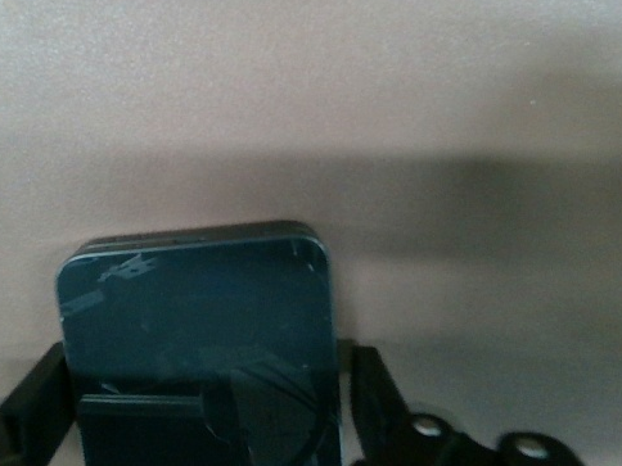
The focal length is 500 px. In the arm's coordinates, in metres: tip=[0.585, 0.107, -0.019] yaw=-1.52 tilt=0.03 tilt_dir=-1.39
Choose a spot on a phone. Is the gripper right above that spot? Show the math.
Phone: pixel (199, 331)
Where the gripper would land: (219, 361)
Error right in the image ≈ -0.004 m
Error up in the image ≈ 0.022 m
Image right, in the arm's axes = (cos(yaw), sin(yaw)) = (cos(-1.52), sin(-1.52)) = (0.051, -0.999)
Image up, in the arm's axes = (-sin(yaw), cos(yaw)) = (0.999, 0.051)
Move = error right × image right + error up × image up = -0.004 × (0.051, -0.999) + 0.022 × (0.999, 0.051) = (0.022, 0.005) m
Target = tip + move = (0.585, 0.107) + (0.022, 0.005) = (0.607, 0.112) m
Length of the move = √(0.022² + 0.005²) = 0.023 m
Lined up (within 0.02 m)? 0.023 ≥ 0.02, so no
